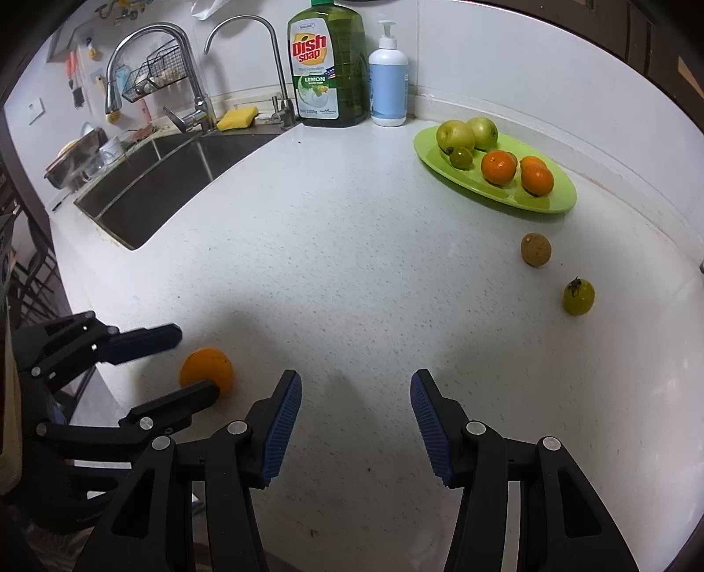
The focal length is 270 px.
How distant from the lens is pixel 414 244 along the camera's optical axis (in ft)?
0.71

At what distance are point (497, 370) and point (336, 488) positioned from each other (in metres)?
0.12

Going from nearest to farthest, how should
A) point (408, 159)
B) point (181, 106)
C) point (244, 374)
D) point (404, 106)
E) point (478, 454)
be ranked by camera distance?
point (478, 454)
point (244, 374)
point (408, 159)
point (404, 106)
point (181, 106)

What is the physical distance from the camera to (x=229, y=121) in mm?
468

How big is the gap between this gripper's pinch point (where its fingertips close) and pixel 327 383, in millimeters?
35

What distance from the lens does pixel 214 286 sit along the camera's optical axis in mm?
204

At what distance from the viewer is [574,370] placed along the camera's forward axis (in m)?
0.15

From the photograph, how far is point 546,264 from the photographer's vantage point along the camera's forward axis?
0.20m

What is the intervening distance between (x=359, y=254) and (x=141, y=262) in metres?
0.24

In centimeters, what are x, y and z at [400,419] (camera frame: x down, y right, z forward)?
(6.6, 2.5, 14.3)

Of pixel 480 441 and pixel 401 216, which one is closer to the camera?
pixel 480 441

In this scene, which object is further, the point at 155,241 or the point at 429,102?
the point at 429,102

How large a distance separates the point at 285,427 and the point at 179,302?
0.17 m

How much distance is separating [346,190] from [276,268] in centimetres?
11.7

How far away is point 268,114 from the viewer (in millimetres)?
472

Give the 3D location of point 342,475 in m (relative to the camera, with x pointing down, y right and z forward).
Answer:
(0.094, -0.007, 0.126)

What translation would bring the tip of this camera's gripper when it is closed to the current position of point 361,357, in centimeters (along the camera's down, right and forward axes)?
(-0.3, 0.2, 3.6)

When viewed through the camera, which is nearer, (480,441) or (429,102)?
(480,441)

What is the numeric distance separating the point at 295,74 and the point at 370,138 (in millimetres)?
175

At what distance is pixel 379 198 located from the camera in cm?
25.4

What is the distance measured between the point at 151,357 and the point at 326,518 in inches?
6.86

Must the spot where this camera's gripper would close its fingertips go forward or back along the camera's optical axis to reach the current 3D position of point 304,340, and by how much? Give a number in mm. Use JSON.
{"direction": "forward", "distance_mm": 44}

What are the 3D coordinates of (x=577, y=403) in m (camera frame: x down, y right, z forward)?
(0.070, 0.155, 0.132)

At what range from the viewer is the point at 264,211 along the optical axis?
0.833ft

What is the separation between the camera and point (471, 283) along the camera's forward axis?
0.628 ft

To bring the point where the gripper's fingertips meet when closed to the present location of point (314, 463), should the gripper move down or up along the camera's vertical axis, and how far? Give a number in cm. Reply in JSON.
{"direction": "down", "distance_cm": 5.3}

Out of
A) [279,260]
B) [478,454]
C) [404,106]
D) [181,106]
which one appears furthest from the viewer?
[181,106]
